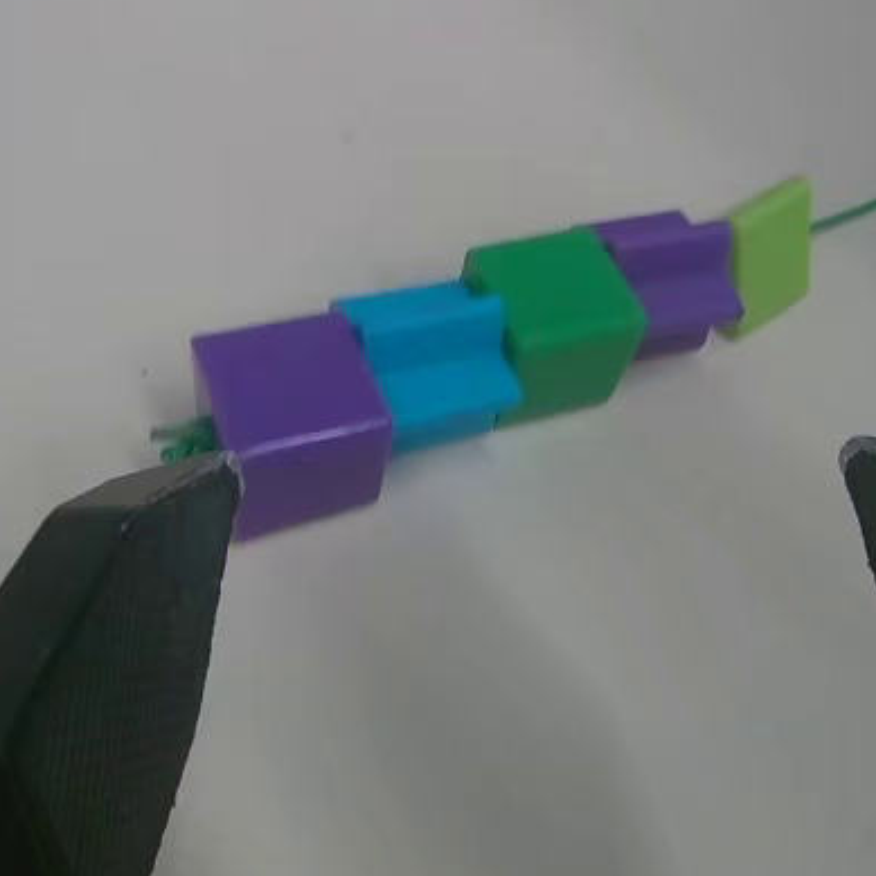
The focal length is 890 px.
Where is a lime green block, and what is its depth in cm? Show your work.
Pixel: (577, 323)
Opposite edges: (540, 237), (582, 405)
Span in the image = sqrt((582 - 540)^2 + (405 - 237)^2) = 173 px
Real span ≈ 3.9 cm
Distance = focal length * real span / span in the image = 890 * 3.9 / 173 = 20.1 cm
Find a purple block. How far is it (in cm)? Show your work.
Pixel: (287, 386)
Opposite edges: (272, 324), (322, 513)
Span in the image = sqrt((322 - 272)^2 + (513 - 324)^2) = 196 px
Real span ≈ 3.8 cm
Distance = focal length * real span / span in the image = 890 * 3.8 / 196 = 17.3 cm
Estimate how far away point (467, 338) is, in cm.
18.2
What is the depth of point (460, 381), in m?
0.18
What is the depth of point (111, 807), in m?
0.07
